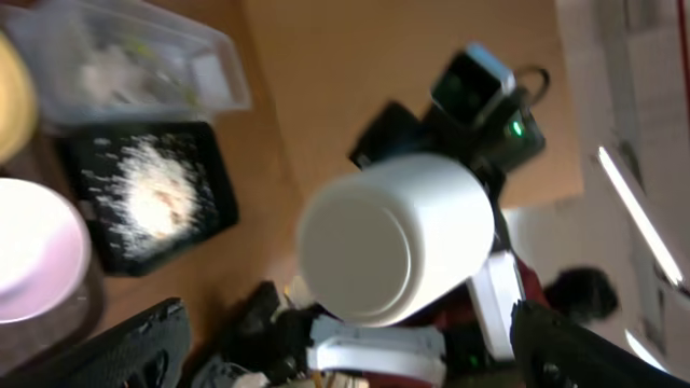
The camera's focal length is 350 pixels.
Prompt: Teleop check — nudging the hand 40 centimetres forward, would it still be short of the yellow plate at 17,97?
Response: No.

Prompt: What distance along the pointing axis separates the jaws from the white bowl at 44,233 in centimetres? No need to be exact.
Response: The white bowl at 44,233 is 22 centimetres ahead.

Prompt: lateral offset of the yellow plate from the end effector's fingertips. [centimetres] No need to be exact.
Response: About 33 centimetres left.

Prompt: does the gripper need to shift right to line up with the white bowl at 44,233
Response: No.

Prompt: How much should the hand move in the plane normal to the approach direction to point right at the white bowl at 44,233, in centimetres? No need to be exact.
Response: You'd move 30 centimetres left and 11 centimetres down.

